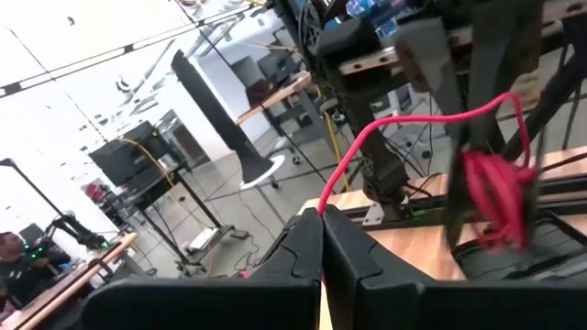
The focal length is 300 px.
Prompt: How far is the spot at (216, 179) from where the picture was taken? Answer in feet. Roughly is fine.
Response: 16 ft.

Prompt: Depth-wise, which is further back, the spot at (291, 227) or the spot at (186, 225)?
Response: The spot at (186, 225).

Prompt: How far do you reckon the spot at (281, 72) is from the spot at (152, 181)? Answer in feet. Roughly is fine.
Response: 7 ft.

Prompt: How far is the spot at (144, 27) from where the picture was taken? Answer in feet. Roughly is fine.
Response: 12 ft.

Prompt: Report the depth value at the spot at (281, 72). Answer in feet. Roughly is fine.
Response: 13 ft.

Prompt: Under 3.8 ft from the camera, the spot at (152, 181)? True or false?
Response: False.

